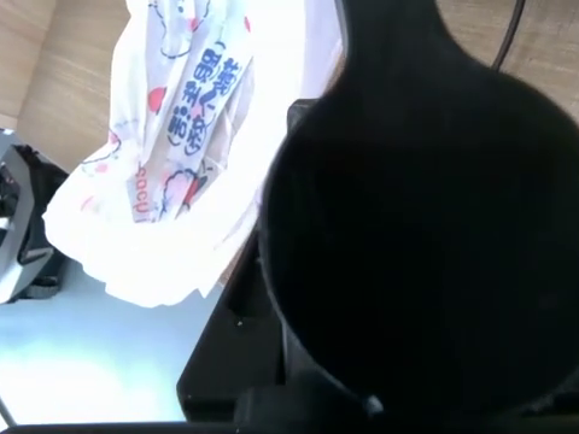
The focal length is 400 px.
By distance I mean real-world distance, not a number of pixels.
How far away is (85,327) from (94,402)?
0.307 m

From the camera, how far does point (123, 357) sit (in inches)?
62.84

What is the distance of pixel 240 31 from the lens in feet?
1.249

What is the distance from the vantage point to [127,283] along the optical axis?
0.353 meters

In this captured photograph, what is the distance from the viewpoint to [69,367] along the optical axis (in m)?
1.809

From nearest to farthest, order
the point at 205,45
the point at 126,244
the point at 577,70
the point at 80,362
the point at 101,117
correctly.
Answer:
the point at 577,70 → the point at 126,244 → the point at 205,45 → the point at 101,117 → the point at 80,362

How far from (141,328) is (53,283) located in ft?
2.037

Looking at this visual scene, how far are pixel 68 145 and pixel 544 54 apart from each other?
551 millimetres

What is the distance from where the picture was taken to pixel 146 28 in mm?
395

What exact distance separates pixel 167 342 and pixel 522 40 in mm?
1470

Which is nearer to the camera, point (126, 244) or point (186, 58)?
point (126, 244)

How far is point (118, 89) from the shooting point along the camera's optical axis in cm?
42.4

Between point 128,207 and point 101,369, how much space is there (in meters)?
1.534

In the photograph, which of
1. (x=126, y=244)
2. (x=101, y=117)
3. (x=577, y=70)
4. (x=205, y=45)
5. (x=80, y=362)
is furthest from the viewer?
(x=80, y=362)

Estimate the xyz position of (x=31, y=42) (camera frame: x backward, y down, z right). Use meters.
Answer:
(-0.619, -0.260, -0.381)

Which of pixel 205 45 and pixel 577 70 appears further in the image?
pixel 205 45

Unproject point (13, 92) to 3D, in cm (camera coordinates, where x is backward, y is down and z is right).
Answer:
(-63.0, -18.9, -41.3)

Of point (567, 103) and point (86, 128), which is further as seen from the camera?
point (86, 128)

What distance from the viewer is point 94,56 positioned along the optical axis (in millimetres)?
540

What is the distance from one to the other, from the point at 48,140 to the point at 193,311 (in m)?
0.924

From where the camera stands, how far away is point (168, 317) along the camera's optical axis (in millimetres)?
1466

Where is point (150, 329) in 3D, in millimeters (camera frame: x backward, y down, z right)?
(-1518, 419, -512)

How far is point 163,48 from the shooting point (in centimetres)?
40.8
